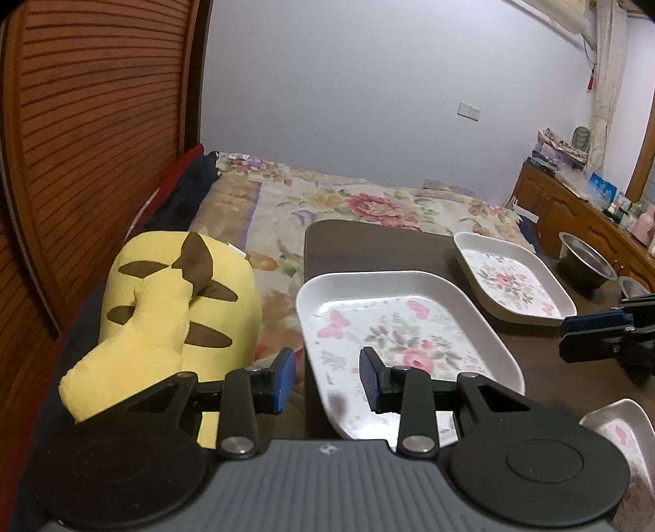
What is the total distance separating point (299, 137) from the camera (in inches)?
74.51

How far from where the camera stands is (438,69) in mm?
1610

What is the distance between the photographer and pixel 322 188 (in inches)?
45.90

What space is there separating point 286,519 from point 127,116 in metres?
0.790

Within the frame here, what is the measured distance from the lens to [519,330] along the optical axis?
0.256 meters

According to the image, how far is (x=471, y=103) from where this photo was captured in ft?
5.676

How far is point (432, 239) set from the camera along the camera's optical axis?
372 millimetres

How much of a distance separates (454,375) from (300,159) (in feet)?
6.479

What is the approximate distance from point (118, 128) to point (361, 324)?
2.236 feet

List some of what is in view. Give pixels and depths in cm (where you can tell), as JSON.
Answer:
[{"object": "steel bowl", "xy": [583, 258]}, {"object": "yellow plush toy", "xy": [175, 311], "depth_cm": 27.2}, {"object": "wooden cabinet", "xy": [575, 208], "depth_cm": 141.4}, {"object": "floral cover", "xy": [348, 204], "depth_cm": 108.0}, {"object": "white square floral plate", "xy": [393, 328], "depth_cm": 23.3}]

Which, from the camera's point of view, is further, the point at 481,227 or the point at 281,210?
the point at 481,227

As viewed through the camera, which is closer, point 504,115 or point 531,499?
point 531,499

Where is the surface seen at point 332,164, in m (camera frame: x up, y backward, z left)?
(0.690, -2.017, -0.033)

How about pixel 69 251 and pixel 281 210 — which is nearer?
pixel 69 251

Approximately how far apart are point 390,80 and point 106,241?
1.816 m

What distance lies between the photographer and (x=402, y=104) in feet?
5.795

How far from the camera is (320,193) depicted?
1122 millimetres

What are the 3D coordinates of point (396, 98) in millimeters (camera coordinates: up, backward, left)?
(1092, -1748, -444)
